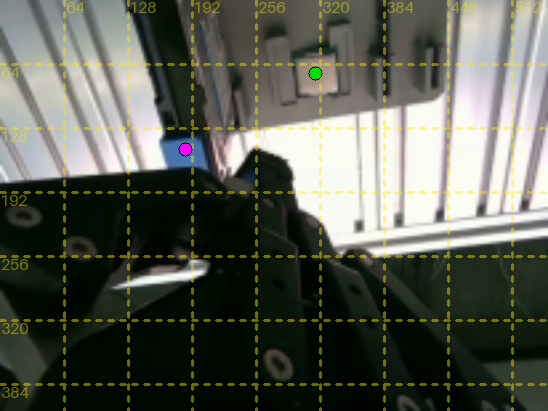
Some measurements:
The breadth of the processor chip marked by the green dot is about 3.2 centimeters.
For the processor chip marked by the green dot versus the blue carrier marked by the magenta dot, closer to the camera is the blue carrier.
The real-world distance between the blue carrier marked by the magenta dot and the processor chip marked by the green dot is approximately 16.4 centimeters.
